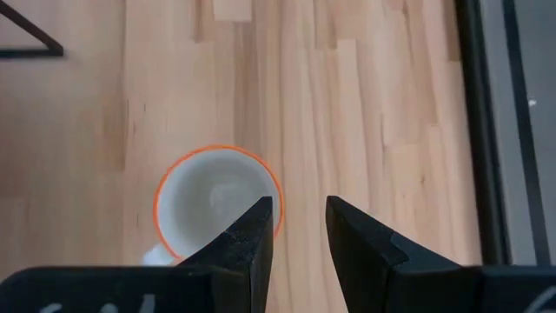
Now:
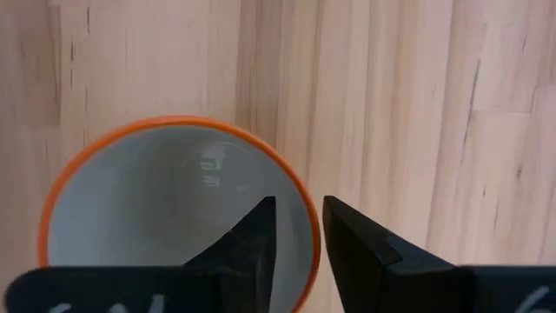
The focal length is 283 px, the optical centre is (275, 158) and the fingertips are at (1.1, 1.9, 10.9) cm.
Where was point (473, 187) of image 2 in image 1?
[395, 193]
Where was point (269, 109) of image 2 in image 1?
[255, 149]
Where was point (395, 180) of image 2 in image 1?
[342, 192]
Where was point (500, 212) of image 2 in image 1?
[417, 207]
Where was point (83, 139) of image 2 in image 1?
[138, 182]
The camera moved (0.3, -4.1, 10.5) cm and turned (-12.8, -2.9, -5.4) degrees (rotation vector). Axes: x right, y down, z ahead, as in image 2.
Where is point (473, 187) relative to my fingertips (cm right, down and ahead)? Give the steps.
In image 1: (395, 193)
Lens distortion: small
Corrected for the turn = (395, 193) rotated by (12.8, 2.9, 5.4) degrees = (410, 142)
Disparity in x = 410 - 473 = -63 px
Pixels from centre = 410 - 275 = 135 px
Depth = (focal length · move right - pixels from centre · move ahead) / disparity = (283 · 0.3 - 135 · 10.5) / (-63) = (84.9 - 1417.5) / (-63) = -1332.6 / (-63) = 21.2 cm
Right of the camera = (x - centre x) · depth / focal length = (473 - 275) · 21.2 / 283 = 14.8 cm
Down from the camera = (y - centre y) · depth / focal length = (187 - 158) · 21.2 / 283 = 2.2 cm
Offset = (right, down, depth) - fingertips = (14.8, 2.2, 21.2) - (1.1, 1.9, 10.9) = (13.7, 0.3, 10.3) cm
Would closing now pinch that exact spot? no
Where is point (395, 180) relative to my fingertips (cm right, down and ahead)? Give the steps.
In image 1: (342, 192)
Lens distortion: small
Corrected for the turn = (342, 192) rotated by (12.8, 2.9, 5.4) degrees = (356, 136)
Disparity in y = 136 - 180 = -44 px
Pixels from centre = 136 - 158 = -22 px
Depth = (focal length · move down - pixels from centre · move ahead) / disparity = (283 · (-4.1) - (-22) · 10.5) / (-44) = (-1160.3 - (-231)) / (-44) = -929.3 / (-44) = 21.1 cm
Right of the camera = (x - centre x) · depth / focal length = (395 - 275) · 21.1 / 283 = 8.9 cm
Down from the camera = (y - centre y) · depth / focal length = (180 - 158) · 21.1 / 283 = 1.6 cm
Offset = (right, down, depth) - fingertips = (8.9, 1.6, 21.1) - (1.1, 1.9, 10.9) = (7.8, -0.3, 10.2) cm
Would closing now pinch that exact spot? no
